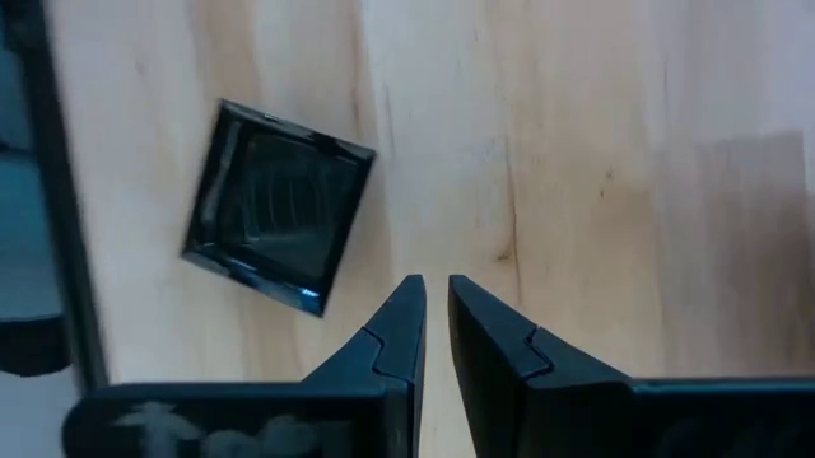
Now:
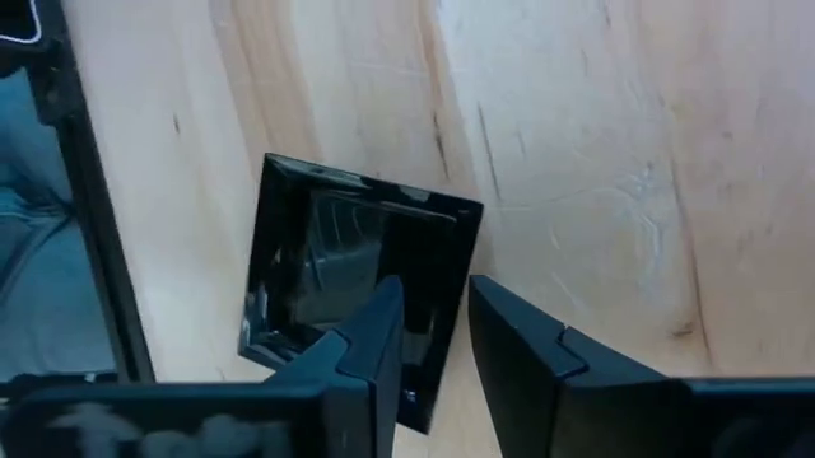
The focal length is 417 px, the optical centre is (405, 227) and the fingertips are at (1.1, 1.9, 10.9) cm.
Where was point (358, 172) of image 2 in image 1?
[295, 121]
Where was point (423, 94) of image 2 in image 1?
[346, 74]
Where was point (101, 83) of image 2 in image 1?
[71, 22]
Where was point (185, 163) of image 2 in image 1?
[145, 99]
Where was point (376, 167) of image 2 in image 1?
[305, 117]
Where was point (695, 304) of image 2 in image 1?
[512, 237]
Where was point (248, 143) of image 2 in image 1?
[205, 88]
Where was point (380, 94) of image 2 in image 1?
[314, 66]
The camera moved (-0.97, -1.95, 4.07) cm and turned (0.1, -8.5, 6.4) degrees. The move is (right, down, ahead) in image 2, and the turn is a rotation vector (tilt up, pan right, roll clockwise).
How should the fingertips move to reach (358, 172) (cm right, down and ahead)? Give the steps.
In image 1: (295, 121)
Lens distortion: small
Without the rotation = (295, 121) rotated by (-0.1, 8.5, -6.4) degrees = (348, 134)
Shift in y = 134 − 172 = -38 px
Pixels from centre = 134 − 227 = -93 px
Depth = (focal length × move down − pixels from centre × move ahead) / shift = (417 × (-1.95) − (-93) × 4.07) / (-38) = (-813.15 − (-378.51)) / (-38) = -434.64 / (-38) = 11.4 cm
Right of the camera = (x − centre x) × depth / focal length = (358 − 405) × 11.4 / 417 = -1.3 cm
Down from the camera = (y − centre y) × depth / focal length = (172 − 227) × 11.4 / 417 = -1.5 cm
Offset = (right, down, depth) − fingertips = (-1.3, -1.5, 11.4) − (1.1, 1.9, 10.9) = (-2.4, -3.4, 0.5) cm
Between the fingers? no
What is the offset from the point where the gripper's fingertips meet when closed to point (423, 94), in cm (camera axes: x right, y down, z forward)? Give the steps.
In image 1: (346, 74)
Lens distortion: small
Without the rotation = (346, 74) rotated by (-0.1, 8.5, -6.4) degrees = (392, 81)
Shift in x = 392 − 423 = -31 px
Pixels from centre = 392 − 405 = -13 px
Depth = (focal length × move right − pixels from centre × move ahead) / shift = (417 × (-0.97) − (-13) × 4.07) / (-31) = (-404.49 − (-52.91)) / (-31) = -351.58 / (-31) = 11.3 cm
Right of the camera = (x − centre x) × depth / focal length = (423 − 405) × 11.3 / 417 = 0.5 cm
Down from the camera = (y − centre y) × depth / focal length = (94 − 227) × 11.3 / 417 = -3.6 cm
Offset = (right, down, depth) − fingertips = (0.5, -3.6, 11.3) − (1.1, 1.9, 10.9) = (-0.6, -5.5, 0.4) cm
Between the fingers? no
